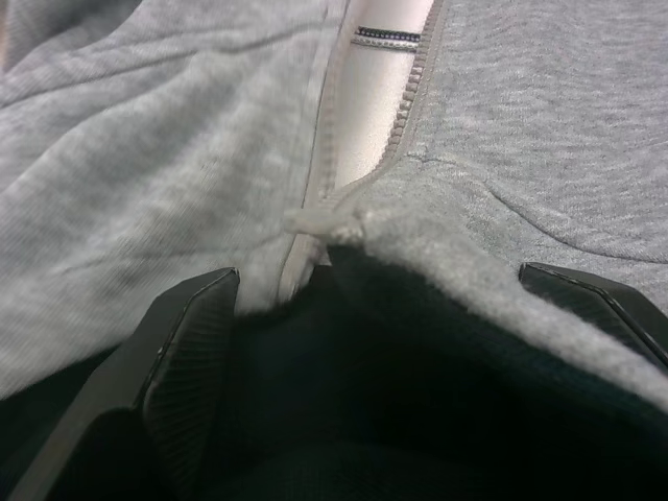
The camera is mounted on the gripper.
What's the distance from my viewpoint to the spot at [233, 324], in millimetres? about 95 millimetres
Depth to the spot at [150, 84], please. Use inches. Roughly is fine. about 4 inches
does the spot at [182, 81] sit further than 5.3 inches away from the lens no
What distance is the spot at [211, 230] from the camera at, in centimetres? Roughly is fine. about 10 centimetres
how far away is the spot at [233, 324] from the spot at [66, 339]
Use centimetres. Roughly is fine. about 3 centimetres
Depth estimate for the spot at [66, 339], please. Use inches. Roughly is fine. about 3 inches
